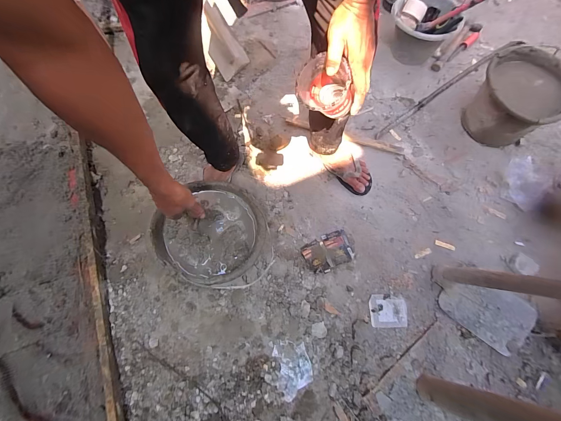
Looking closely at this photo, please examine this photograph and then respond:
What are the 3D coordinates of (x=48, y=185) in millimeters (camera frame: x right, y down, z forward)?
(-730, -78, 854)

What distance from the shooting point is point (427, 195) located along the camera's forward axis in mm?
908

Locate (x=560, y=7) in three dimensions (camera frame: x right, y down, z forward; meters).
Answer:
(1.251, -0.906, 1.218)

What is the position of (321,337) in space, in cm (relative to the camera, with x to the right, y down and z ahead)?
(11.7, 35.9, 76.5)

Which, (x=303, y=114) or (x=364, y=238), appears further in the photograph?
(x=303, y=114)

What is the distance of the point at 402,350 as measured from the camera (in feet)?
2.433

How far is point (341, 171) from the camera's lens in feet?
2.976

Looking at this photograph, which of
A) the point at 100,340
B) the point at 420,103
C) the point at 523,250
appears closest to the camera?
the point at 100,340

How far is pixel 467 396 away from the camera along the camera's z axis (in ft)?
1.695

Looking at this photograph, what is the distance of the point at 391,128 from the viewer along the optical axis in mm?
999

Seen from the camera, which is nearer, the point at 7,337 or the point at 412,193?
the point at 7,337

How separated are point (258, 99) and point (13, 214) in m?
0.897

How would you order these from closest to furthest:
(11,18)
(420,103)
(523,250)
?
1. (11,18)
2. (523,250)
3. (420,103)

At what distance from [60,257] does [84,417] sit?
414 millimetres

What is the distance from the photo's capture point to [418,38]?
1010 millimetres

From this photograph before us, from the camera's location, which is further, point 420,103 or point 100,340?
point 420,103

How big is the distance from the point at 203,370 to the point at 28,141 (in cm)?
94.9

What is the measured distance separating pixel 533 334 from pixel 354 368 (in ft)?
1.626

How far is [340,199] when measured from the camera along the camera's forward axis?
918 mm

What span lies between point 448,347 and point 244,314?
56.5 centimetres

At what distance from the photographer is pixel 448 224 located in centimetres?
86.8

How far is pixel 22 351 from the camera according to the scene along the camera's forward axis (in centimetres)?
66.4

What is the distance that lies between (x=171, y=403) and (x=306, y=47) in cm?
133.8
